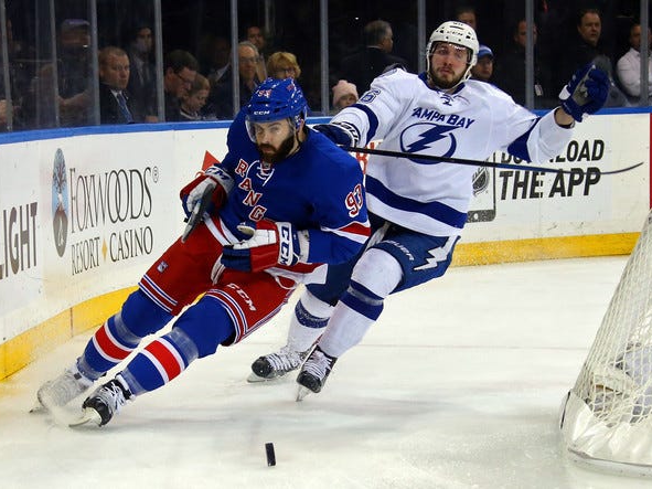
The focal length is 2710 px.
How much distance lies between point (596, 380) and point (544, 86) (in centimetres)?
881

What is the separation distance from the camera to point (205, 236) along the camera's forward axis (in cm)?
732

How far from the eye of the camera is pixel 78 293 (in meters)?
10.2

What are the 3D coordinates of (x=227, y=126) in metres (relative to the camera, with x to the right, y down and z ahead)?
(-0.46, -0.55, 12.64)

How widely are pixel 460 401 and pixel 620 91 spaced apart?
7.66m

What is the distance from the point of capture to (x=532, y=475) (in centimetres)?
632

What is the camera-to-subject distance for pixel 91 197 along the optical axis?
10336mm

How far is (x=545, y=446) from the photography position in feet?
22.5

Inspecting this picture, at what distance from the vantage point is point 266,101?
6.83 metres

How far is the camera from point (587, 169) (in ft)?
48.6

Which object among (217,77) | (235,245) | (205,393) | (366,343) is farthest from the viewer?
(217,77)

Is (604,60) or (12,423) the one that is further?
(604,60)

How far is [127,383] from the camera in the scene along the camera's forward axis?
6863 millimetres

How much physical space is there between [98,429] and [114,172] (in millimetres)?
3783

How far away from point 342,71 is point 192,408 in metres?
6.82

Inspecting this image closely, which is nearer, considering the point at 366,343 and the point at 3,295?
the point at 3,295

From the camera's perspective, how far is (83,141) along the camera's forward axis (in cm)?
1027

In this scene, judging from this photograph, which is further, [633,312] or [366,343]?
[366,343]

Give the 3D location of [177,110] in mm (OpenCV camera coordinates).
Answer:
(-690, -619, 12555)

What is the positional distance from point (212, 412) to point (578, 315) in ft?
12.5

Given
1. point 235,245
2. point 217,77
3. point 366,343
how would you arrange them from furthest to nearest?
point 217,77
point 366,343
point 235,245

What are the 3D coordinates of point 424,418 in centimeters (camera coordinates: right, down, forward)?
(28, 49, 762)

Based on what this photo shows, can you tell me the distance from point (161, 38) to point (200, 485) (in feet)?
21.3
